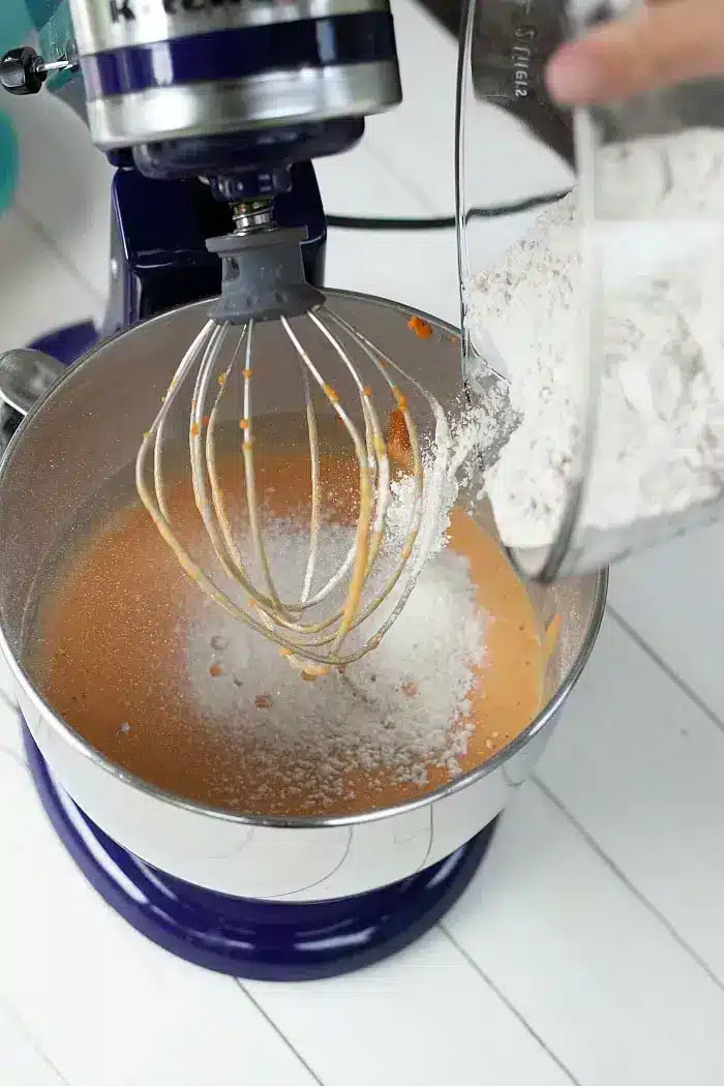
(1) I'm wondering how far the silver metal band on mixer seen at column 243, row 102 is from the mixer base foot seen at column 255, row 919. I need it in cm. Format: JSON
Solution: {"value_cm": 32.9}
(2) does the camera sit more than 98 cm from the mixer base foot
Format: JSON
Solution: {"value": false}
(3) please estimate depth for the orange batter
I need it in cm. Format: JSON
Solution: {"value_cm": 63.7}
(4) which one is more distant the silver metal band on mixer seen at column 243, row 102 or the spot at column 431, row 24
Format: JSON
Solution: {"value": "spot at column 431, row 24"}
